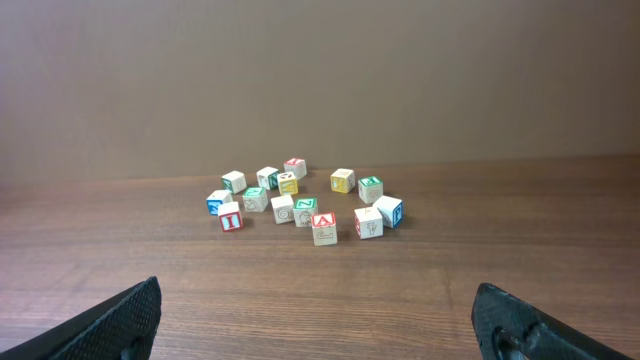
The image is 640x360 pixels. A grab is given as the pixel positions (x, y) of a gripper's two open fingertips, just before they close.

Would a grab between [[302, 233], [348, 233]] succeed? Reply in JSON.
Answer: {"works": true}

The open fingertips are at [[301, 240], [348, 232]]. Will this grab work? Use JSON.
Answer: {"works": true}

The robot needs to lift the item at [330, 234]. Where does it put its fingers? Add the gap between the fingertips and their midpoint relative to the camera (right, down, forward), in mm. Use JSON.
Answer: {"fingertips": [[306, 236], [343, 232]], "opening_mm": 50, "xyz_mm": [11, 73, 431]}

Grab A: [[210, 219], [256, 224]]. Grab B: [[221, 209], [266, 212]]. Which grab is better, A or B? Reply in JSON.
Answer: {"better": "A", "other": "slips"}

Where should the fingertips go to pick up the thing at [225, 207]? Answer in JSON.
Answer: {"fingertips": [[215, 226], [249, 217]]}

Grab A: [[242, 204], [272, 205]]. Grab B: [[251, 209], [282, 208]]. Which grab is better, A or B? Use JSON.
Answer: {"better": "A", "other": "finger_hits_object"}

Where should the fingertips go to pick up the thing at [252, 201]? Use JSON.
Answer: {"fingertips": [[235, 205], [278, 205]]}

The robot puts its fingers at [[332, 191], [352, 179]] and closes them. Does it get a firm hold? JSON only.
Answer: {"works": true}

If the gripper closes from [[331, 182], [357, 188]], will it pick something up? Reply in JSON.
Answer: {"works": true}

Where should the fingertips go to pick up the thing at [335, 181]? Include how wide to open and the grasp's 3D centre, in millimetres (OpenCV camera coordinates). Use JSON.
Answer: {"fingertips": [[326, 182], [362, 188]], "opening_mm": 68, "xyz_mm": [47, 10, 554]}

